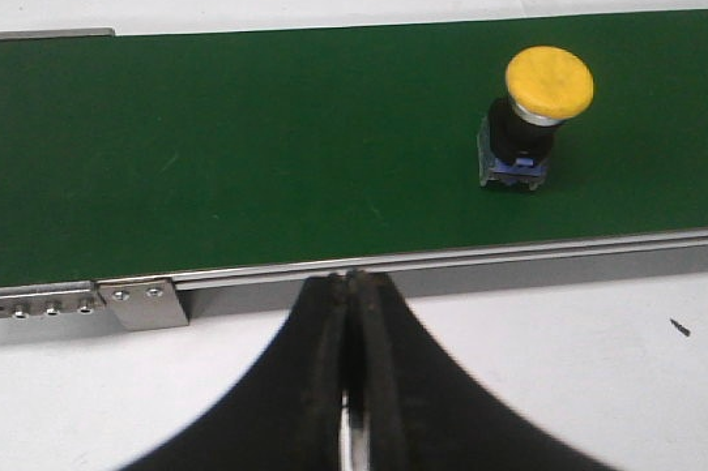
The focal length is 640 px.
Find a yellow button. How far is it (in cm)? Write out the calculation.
Position in the image: (549, 81)
Edges: (511, 62), (589, 101)
Apparent size = √((589 − 511)² + (101 − 62)²) = 87 px
Actual size ≈ 3.7 cm
Depth = focal length × actual size ÷ apparent size = 640 × 3.7 ÷ 87 = 27.2 cm
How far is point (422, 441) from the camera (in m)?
0.06
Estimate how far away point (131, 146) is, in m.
0.34
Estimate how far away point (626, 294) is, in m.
0.39
